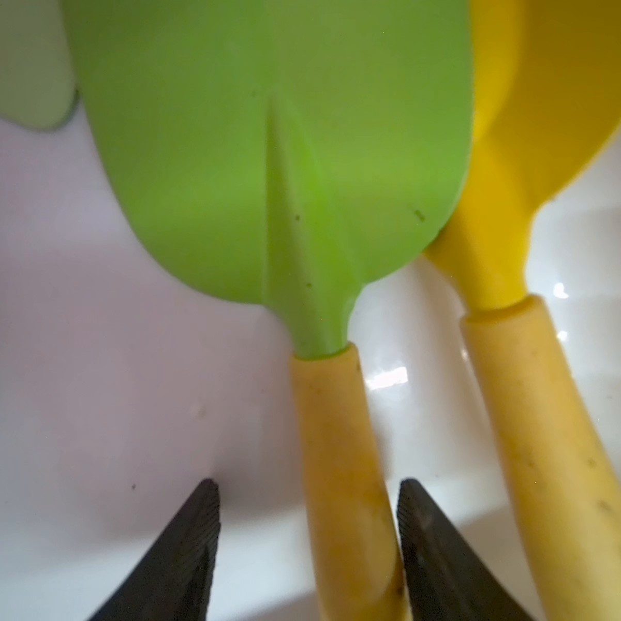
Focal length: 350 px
Prompt: Moving from the green shovel at (x=282, y=178) to the yellow shovel at (x=561, y=430), does the horizontal pixel coordinate increase?
Response: yes

Prompt: If I push the yellow shovel at (x=561, y=430) from its right side, will it move toward the centre or away from the centre of the photo?
Response: toward the centre

